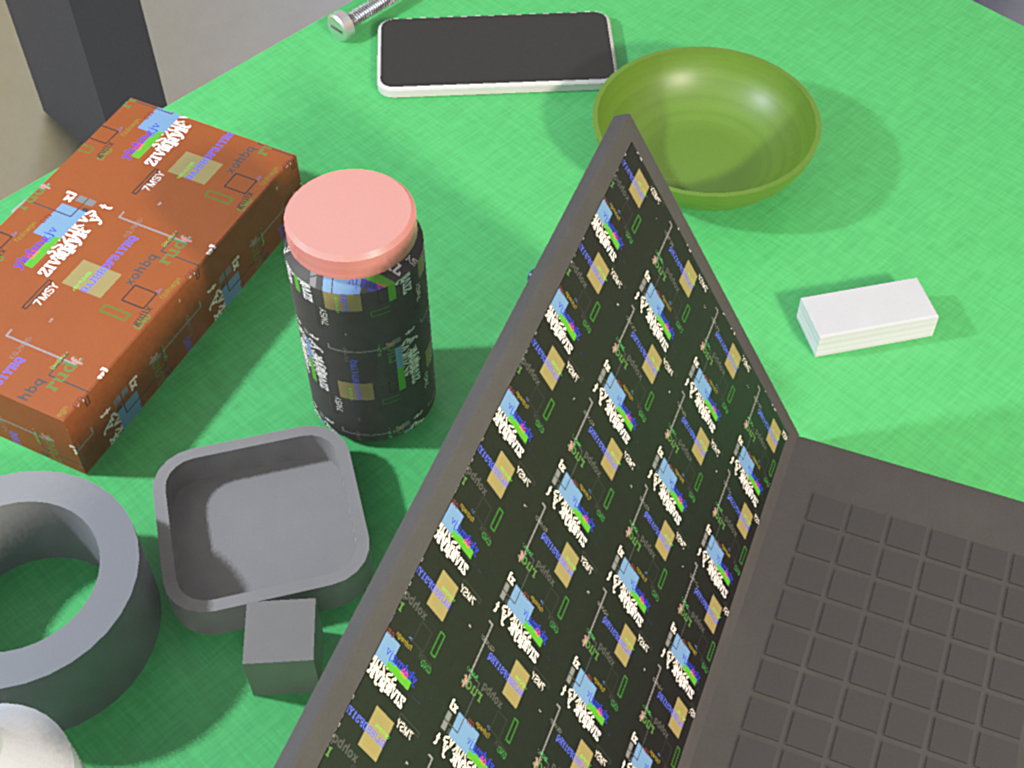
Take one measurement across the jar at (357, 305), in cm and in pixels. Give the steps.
Physical span ≈ 6.1 cm
Edge pixels: (297, 317), (427, 292)
Span in the image = √((427 − 297)² + (317 − 292)²) = 132 px
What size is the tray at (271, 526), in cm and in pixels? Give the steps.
Physical span ≈ 9.5 cm
Edge pixels: (160, 551), (361, 506)
Span in the image = √((361 − 160)² + (551 − 506)²) = 206 px
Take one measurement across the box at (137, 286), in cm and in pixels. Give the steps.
Physical span ≈ 12.3 cm
Edge pixels: (30, 196), (199, 338)
Span in the image = √((199 − 30)² + (338 − 196)²) = 221 px
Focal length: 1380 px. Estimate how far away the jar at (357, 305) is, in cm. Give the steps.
Distance from the camera = focal length × physical span ÷ span in the image = 1380 × 6.1 ÷ 132 = 63.8 cm
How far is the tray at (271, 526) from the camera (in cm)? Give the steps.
Distance from the camera = focal length × physical span ÷ span in the image = 1380 × 9.5 ÷ 206 = 63.6 cm
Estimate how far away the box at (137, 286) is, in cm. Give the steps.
Distance from the camera = focal length × physical span ÷ span in the image = 1380 × 12.3 ÷ 221 = 76.8 cm
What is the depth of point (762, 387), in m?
0.659
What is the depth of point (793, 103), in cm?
82.5
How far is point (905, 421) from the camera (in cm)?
70.8
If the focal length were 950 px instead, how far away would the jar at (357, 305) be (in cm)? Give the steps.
Distance from the camera = focal length × physical span ÷ span in the image = 950 × 6.1 ÷ 132 = 43.9 cm
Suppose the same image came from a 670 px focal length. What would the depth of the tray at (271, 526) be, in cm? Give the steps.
Distance from the camera = focal length × physical span ÷ span in the image = 670 × 9.5 ÷ 206 = 30.9 cm
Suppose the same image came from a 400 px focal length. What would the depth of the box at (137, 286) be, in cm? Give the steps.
Distance from the camera = focal length × physical span ÷ span in the image = 400 × 12.3 ÷ 221 = 22.3 cm
